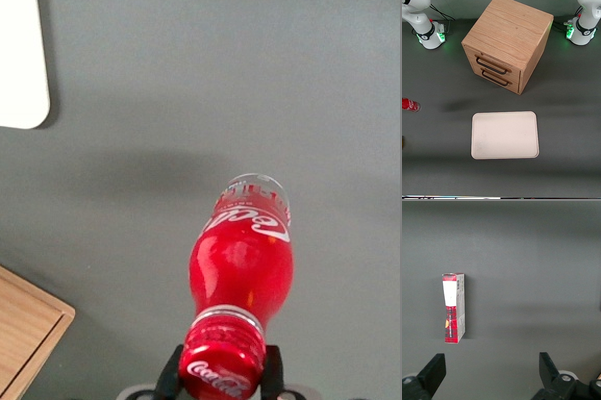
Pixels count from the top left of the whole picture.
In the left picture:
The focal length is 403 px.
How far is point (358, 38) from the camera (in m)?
0.414
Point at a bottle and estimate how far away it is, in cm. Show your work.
Position in the image: (242, 272)
Opposite edges: (189, 286), (287, 295)
Size in pixels = sqrt((287 - 189)^2 + (295 - 286)^2) = 98 px
Real size: about 4.1 cm
Distance = focal length * real size / size in pixels = 403 * 4.1 / 98 = 16.9 cm
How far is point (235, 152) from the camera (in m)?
0.479
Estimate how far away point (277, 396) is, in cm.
11.1
